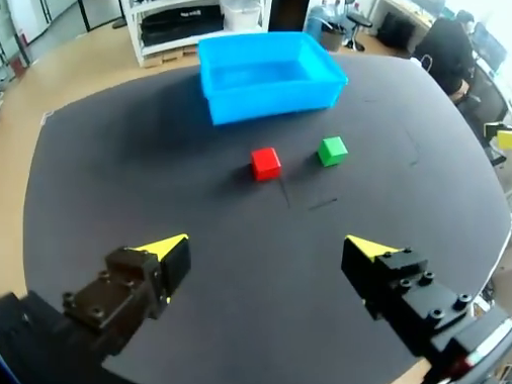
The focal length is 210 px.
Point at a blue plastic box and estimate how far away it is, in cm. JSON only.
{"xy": [271, 100], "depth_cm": 31.2}
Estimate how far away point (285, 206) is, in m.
0.27
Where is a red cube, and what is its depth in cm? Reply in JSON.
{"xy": [265, 163], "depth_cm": 26.9}
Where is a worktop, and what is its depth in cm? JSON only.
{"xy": [134, 178], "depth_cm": 26.6}
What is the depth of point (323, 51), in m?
0.36
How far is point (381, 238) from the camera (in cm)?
25.5
